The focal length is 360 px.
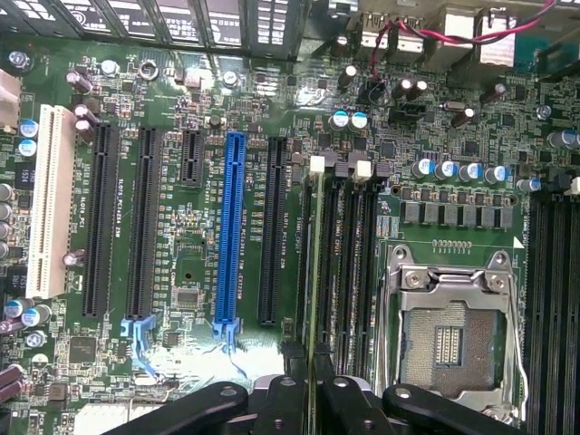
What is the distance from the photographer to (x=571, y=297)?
0.192m

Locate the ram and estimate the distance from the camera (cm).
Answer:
[312, 272], 17.7 cm

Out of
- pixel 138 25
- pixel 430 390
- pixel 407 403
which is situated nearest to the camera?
pixel 407 403

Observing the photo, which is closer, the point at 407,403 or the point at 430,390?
the point at 407,403

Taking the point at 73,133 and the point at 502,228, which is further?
the point at 502,228

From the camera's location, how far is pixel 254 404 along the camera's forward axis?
9.3 centimetres

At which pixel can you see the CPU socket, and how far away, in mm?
(448,335), 184 mm

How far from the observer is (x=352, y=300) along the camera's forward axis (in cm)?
18.0

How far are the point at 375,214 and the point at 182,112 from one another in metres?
0.109

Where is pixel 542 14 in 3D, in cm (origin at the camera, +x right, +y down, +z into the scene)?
(11.5, -9.4, 16.0)

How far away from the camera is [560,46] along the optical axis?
182mm

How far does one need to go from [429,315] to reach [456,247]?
3.9 cm

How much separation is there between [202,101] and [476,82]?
141mm

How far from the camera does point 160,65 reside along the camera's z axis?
0.176m

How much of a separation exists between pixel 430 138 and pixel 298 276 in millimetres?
101

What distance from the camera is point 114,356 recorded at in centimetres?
17.0

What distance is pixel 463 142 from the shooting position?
0.190 m

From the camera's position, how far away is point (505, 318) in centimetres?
18.7

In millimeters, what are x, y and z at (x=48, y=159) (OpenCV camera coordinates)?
(-107, -27, 157)

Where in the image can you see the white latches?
(317,164)
